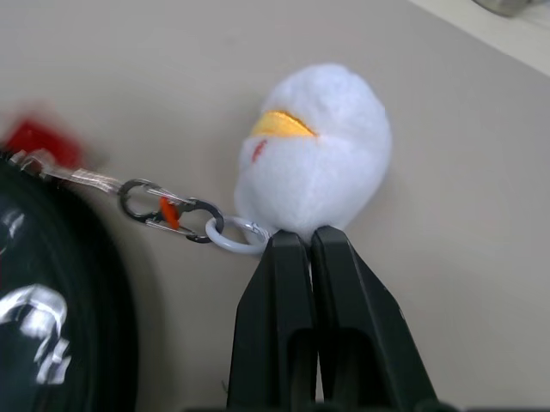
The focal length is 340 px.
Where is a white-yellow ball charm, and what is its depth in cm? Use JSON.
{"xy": [314, 154], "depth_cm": 9.6}
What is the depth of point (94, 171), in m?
0.129
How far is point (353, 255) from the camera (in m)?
0.077
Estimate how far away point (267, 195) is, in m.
0.097
